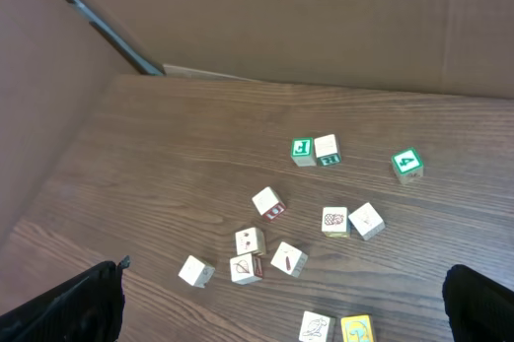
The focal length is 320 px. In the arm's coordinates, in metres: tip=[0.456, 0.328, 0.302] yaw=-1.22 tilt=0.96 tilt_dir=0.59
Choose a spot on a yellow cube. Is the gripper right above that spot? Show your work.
Yellow cube: pixel (356, 326)
Going straight down, the gripper lands at: (382, 318)
Gap right in the picture ~ -0.025 m
Gap up in the picture ~ -0.008 m
Picture right, in the arm's axes = (cos(yaw), sin(yaw)) = (cos(-1.22), sin(-1.22)) = (0.344, -0.939)
Picture up, in the arm's axes = (-sin(yaw), cos(yaw)) = (0.939, 0.344)
Move = gap right * picture right + gap up * picture up = -0.025 * (0.344, -0.939) + (-0.008) * (0.939, 0.344) = (-0.016, 0.021) m
Target = tip + move = (0.456, 0.328) + (-0.016, 0.021) = (0.440, 0.349) m
Distance to move = sqrt((-0.016)**2 + 0.021**2) = 0.026 m
Lined up (within 0.02 m)? 0.026 >= 0.02, so no
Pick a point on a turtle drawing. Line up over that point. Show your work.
Turtle drawing: pixel (317, 323)
Going straight down, the gripper lands at: (382, 318)
Gap right in the picture ~ -0.068 m
Gap up in the picture ~ -0.005 m
Picture right, in the arm's axes = (cos(yaw), sin(yaw)) = (cos(-1.22), sin(-1.22)) = (0.344, -0.939)
Picture up, in the arm's axes = (-sin(yaw), cos(yaw)) = (0.939, 0.344)
Move = gap right * picture right + gap up * picture up = -0.068 * (0.344, -0.939) + (-0.005) * (0.939, 0.344) = (-0.028, 0.062) m
Target = tip + move = (0.456, 0.328) + (-0.028, 0.062) = (0.428, 0.390) m
Distance to move = sqrt((-0.028)**2 + 0.062**2) = 0.068 m
Lined up before moving (within 0.02 m)? 0.068 >= 0.02, so no
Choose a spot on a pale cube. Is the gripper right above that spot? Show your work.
Pale cube: pixel (288, 259)
Going straight down, the gripper lands at: (382, 318)
Gap right in the picture ~ -0.101 m
Gap up in the picture ~ 0.065 m
Picture right, in the arm's axes = (cos(yaw), sin(yaw)) = (cos(-1.22), sin(-1.22)) = (0.344, -0.939)
Picture up, in the arm's axes = (-sin(yaw), cos(yaw)) = (0.939, 0.344)
Move = gap right * picture right + gap up * picture up = -0.101 * (0.344, -0.939) + 0.065 * (0.939, 0.344) = (0.026, 0.117) m
Target = tip + move = (0.456, 0.328) + (0.026, 0.117) = (0.482, 0.445) m
Distance to move = sqrt(0.026**2 + 0.117**2) = 0.120 m
Lined up (within 0.02 m)? 0.120 >= 0.02, so no
